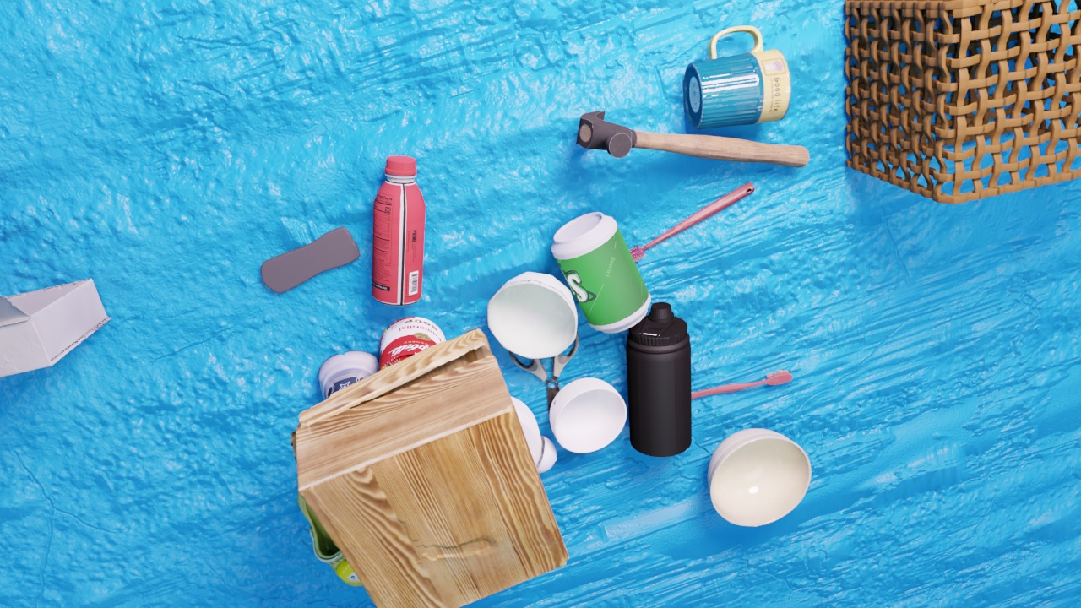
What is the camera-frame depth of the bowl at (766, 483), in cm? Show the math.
Edge pixels: (707, 477), (811, 477)
Actual size across the line of sight ≈ 15.2 cm
Size in the image = 811 - 707 = 104 px
Focal length ≈ 770 px
Distance from the camera = focal length · actual size / size in the image = 770 · 15.2 / 104 = 112.5 cm
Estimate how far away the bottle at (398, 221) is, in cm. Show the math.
Edge pixels: (400, 155), (397, 305)
Actual size across the line of sight ≈ 18.2 cm
Size in the image = √((400 - 397)² + (305 - 155)²) = 150 px
Distance from the camera = focal length · actual size / size in the image = 770 · 18.2 / 150 = 93.4 cm
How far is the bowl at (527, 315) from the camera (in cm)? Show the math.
Edge pixels: (487, 315), (577, 315)
Actual size across the line of sight ≈ 11.6 cm
Size in the image = 577 - 487 = 90 px
Distance from the camera = focal length · actual size / size in the image = 770 · 11.6 / 90 = 99.2 cm
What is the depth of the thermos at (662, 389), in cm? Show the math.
Edge pixels: (658, 302), (662, 456)
Actual size across the line of sight ≈ 21.0 cm
Size in the image = √((662 - 658)² + (456 - 302)²) = 154 px
Distance from the camera = focal length · actual size / size in the image = 770 · 21.0 / 154 = 105.0 cm
